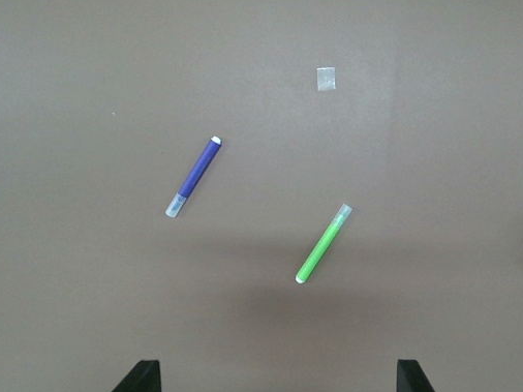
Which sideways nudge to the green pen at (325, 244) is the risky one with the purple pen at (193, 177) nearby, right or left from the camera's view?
Left.
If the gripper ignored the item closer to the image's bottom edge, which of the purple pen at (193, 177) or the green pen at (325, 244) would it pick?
The purple pen.
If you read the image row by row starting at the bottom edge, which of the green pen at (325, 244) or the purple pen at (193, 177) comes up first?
The green pen.
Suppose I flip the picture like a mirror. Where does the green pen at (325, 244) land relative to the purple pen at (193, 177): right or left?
Left.
